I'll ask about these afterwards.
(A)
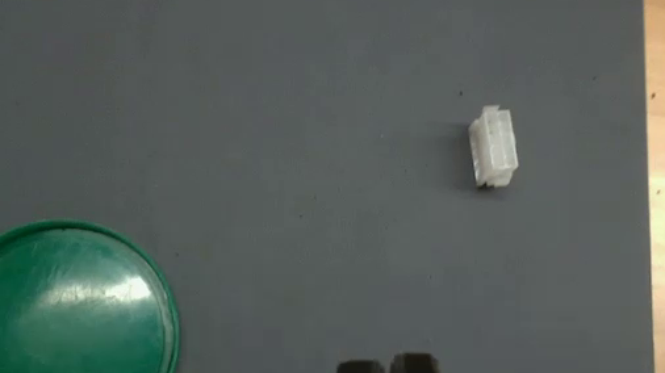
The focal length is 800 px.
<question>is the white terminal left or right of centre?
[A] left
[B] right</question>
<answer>[B]</answer>
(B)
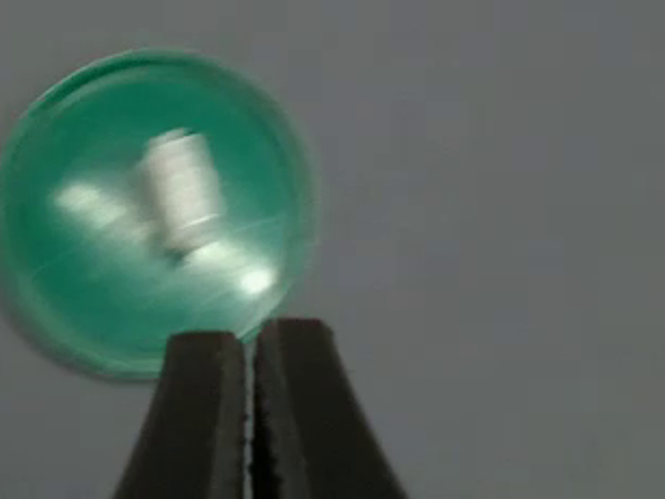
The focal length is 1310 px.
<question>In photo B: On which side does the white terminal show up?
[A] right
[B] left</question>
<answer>[B]</answer>
